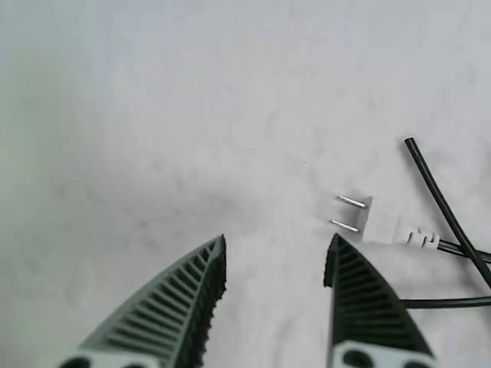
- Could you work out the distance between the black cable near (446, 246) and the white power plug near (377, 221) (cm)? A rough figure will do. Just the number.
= 4
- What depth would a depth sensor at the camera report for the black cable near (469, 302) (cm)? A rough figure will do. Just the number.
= 16
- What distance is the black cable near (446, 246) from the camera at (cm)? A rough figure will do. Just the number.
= 17
